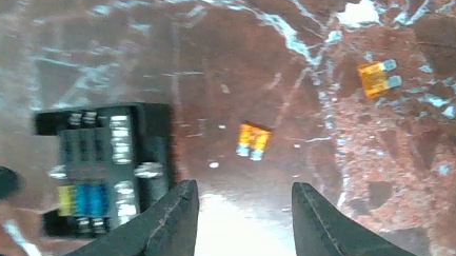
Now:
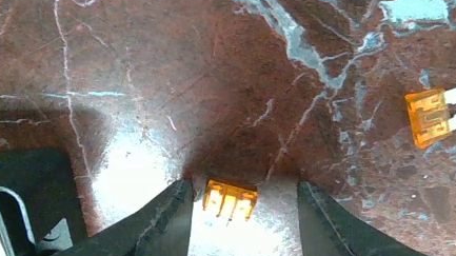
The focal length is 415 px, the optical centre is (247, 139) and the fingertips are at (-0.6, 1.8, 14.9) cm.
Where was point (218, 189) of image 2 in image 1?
[248, 130]
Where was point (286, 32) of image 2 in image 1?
[286, 34]
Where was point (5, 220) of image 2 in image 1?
[133, 126]
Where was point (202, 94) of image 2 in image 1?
[242, 71]
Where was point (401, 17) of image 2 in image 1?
[350, 21]
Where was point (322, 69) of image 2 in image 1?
[307, 53]
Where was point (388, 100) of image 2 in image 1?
[347, 71]
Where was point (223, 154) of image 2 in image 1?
[253, 107]
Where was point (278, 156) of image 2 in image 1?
[283, 108]
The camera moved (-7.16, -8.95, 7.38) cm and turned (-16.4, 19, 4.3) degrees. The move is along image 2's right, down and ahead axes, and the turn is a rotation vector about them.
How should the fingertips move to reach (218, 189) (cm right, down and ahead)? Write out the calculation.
In image 1: (248, 130)
Lens distortion: small
With the camera's turn undone = (248, 130) rotated by (16.4, -19, -4.3) degrees = (95, 7)
Shift in y = 7 - 189 = -182 px
Pixels from centre = 7 - 139 = -132 px
Depth = (focal length * move down - pixels from centre * move ahead) / shift = (415 * (-8.95) - (-132) * 7.38) / (-182) = (-3714.25 - (-974.16)) / (-182) = -2740.09 / (-182) = 15.1 cm
Right of the camera = (x - centre x) * depth / focal length = (218 - 247) * 15.1 / 415 = -1.1 cm
Down from the camera = (y - centre y) * depth / focal length = (189 - 139) * 15.1 / 415 = 1.8 cm
Offset = (right, down, depth) - fingertips = (-1.1, 1.8, 15.1) - (-0.6, 1.8, 14.9) = (-0.5, 0.0, 0.2) cm
Between the fingers? yes
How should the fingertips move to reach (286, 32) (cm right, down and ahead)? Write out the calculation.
In image 1: (286, 34)
Lens distortion: small
With the camera's turn undone = (286, 34) rotated by (16.4, -19, -4.3) degrees = (127, -110)
Shift in x = 127 - 286 = -159 px
Pixels from centre = 127 - 247 = -120 px
Depth = (focal length * move right - pixels from centre * move ahead) / shift = (415 * (-7.16) - (-120) * 7.38) / (-159) = (-2971.4 - (-885.6)) / (-159) = -2085.8 / (-159) = 13.1 cm
Right of the camera = (x - centre x) * depth / focal length = (286 - 247) * 13.1 / 415 = 1.2 cm
Down from the camera = (y - centre y) * depth / focal length = (32 - 139) * 13.1 / 415 = -3.4 cm
Offset = (right, down, depth) - fingertips = (1.2, -3.4, 13.1) - (-0.6, 1.8, 14.9) = (1.8, -5.2, -1.8) cm
Between the fingers? no
